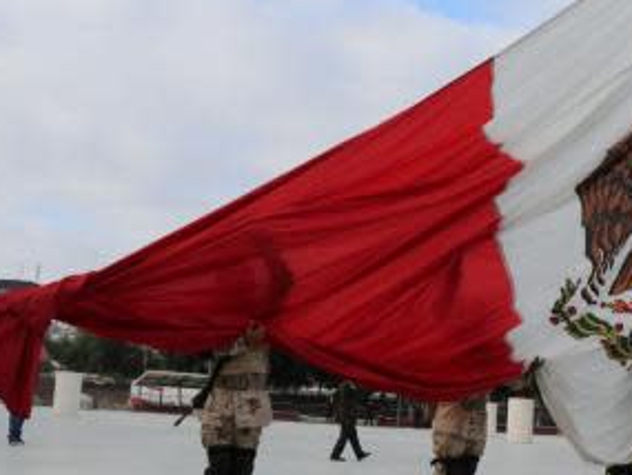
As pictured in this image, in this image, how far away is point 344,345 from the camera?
6.39 metres

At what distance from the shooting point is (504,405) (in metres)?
34.8

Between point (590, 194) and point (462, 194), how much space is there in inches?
35.4

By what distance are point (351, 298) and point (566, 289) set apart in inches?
56.0

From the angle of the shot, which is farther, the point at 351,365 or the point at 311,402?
the point at 311,402

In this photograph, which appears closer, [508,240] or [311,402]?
[508,240]

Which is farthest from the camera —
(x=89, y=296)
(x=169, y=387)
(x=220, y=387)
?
(x=169, y=387)

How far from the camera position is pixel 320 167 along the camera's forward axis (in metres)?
6.77

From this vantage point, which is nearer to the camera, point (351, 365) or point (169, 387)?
point (351, 365)

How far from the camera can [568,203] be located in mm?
7011

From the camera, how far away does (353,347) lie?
6381 millimetres

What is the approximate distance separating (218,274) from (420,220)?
4.01 feet

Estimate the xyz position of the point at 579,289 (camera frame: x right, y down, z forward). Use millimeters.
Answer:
(1657, 331, 6952)

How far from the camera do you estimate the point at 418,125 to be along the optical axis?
22.8ft

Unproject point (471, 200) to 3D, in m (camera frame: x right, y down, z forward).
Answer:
(0.94, -0.22, 6.79)

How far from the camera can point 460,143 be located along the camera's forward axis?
6.88m

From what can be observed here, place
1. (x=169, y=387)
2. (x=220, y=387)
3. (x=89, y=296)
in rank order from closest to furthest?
(x=89, y=296)
(x=220, y=387)
(x=169, y=387)

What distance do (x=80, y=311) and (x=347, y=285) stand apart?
1.47 meters

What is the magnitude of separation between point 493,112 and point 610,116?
0.80 meters

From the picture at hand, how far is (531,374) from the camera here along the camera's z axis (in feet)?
22.8

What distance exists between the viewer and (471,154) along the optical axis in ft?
22.5

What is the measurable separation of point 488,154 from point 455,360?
1.31 metres

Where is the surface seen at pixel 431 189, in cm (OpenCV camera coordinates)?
(69, -29, 675)
